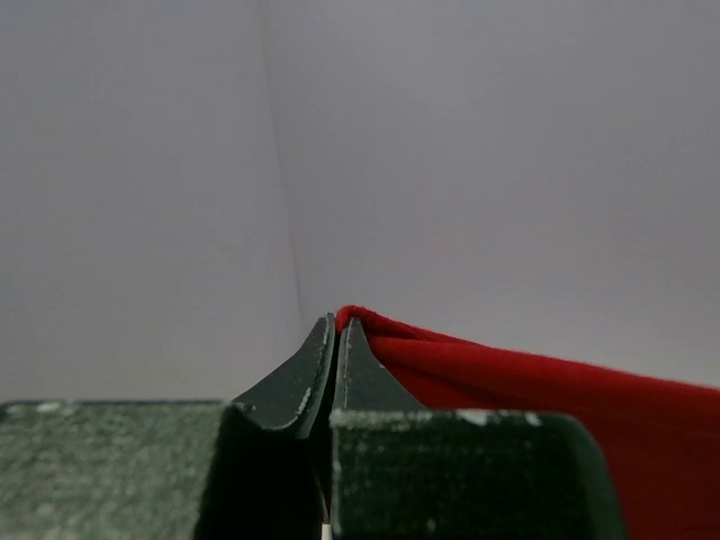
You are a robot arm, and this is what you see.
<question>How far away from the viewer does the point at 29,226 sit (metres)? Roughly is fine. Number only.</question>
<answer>0.32</answer>
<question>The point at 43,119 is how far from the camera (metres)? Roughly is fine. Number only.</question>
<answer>0.32</answer>
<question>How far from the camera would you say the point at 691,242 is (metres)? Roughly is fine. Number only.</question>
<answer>0.57</answer>
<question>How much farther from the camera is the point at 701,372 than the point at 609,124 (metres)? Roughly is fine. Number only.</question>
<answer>0.13</answer>
